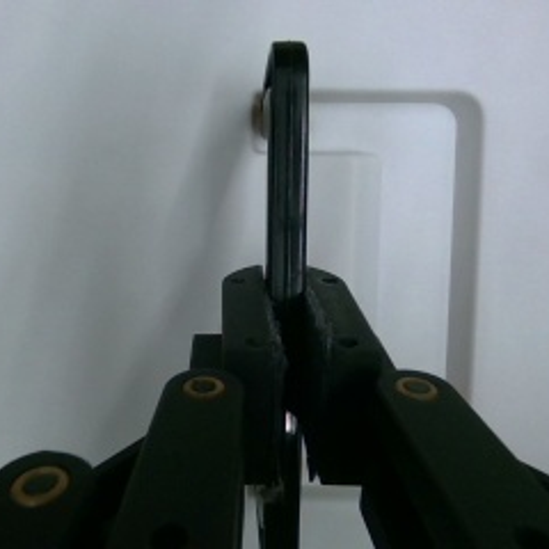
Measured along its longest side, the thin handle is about 4.9 cm.
